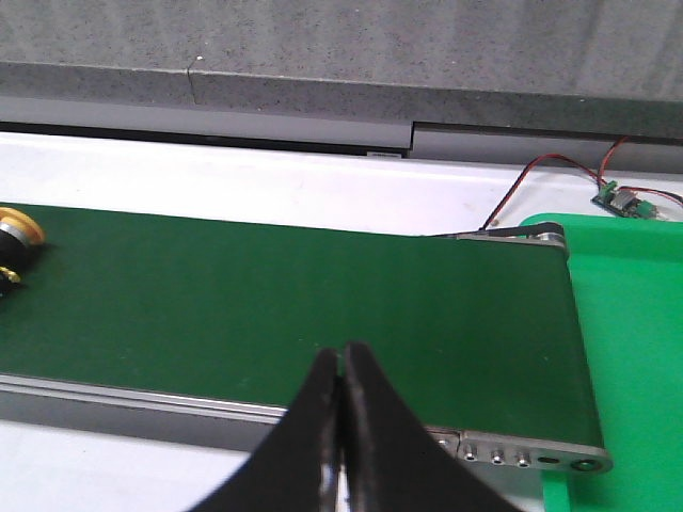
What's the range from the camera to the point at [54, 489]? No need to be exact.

34 centimeters from the camera.

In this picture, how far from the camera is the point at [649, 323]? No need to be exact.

41 centimeters.

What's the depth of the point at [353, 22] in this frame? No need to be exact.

Depth: 59 centimeters.

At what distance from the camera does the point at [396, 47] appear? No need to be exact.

55 centimeters from the camera.

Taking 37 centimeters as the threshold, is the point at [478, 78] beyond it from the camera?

yes

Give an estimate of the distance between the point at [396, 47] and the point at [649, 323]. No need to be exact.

It's about 35 centimeters.

